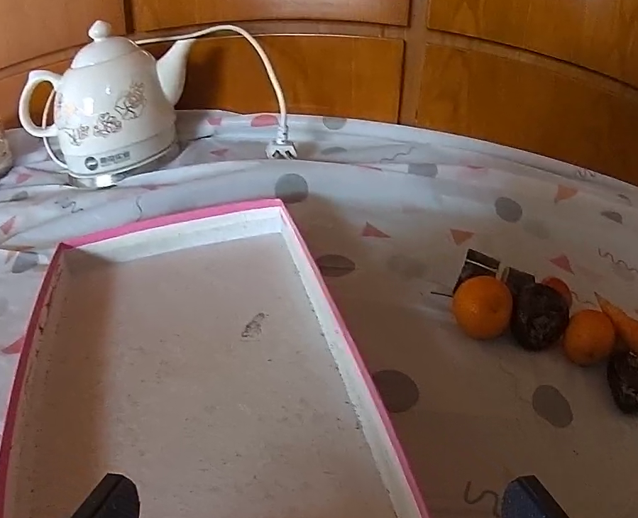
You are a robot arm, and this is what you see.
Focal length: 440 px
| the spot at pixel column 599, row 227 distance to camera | 0.41 meters |
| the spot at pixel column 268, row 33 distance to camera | 0.52 meters |
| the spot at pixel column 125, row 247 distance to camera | 0.33 meters |
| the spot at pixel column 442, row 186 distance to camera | 0.43 meters |
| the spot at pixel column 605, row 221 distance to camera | 0.42 meters |
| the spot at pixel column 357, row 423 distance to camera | 0.21 meters |
